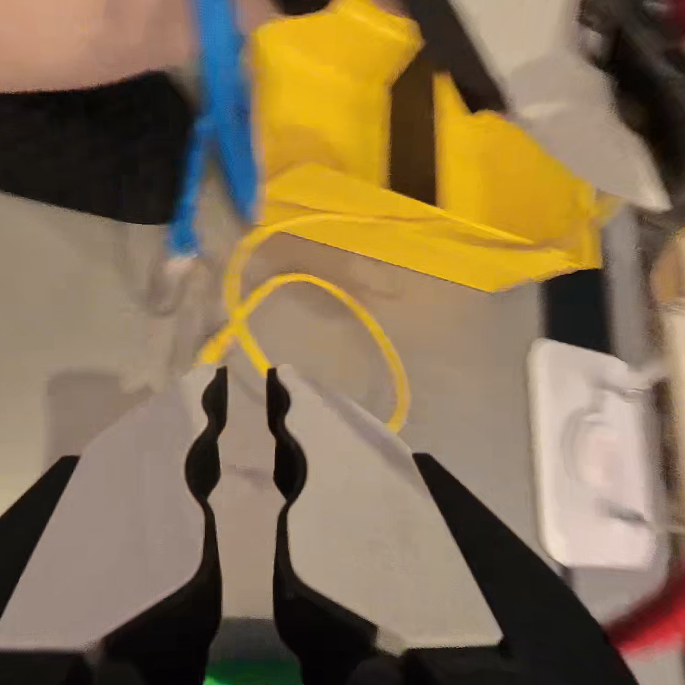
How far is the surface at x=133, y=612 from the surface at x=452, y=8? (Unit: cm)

It's about 19.8 cm.

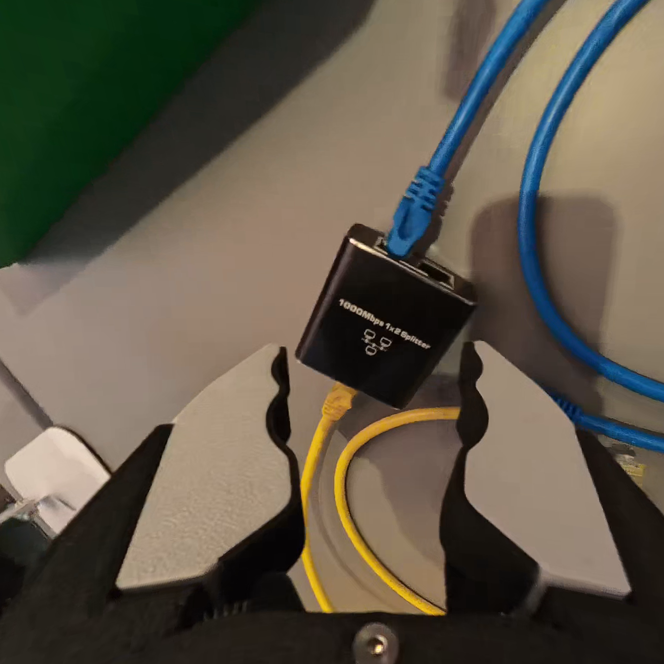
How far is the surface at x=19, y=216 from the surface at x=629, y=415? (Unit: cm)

It's about 28.9 cm.

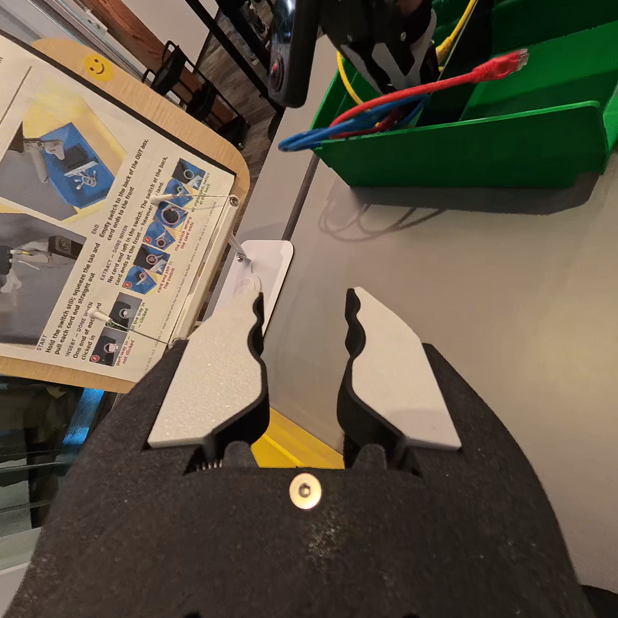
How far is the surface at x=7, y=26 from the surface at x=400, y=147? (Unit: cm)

It's about 434.3 cm.

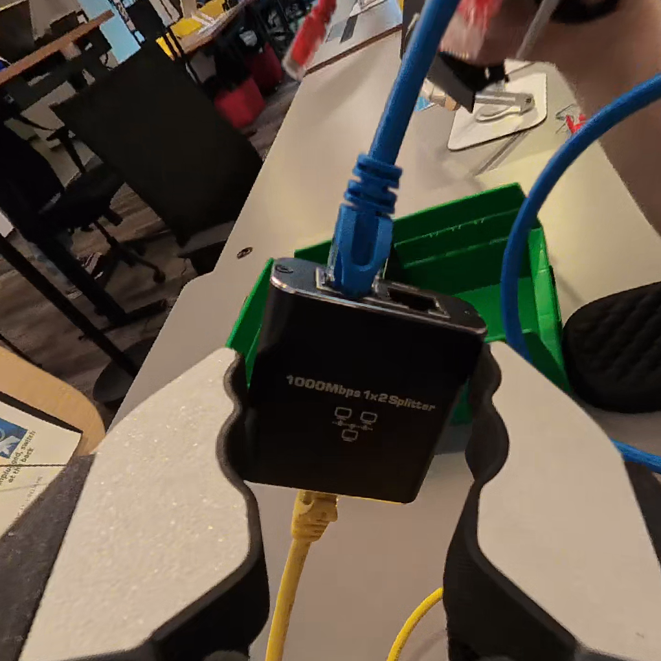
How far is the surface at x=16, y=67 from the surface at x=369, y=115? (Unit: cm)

It's about 161.3 cm.

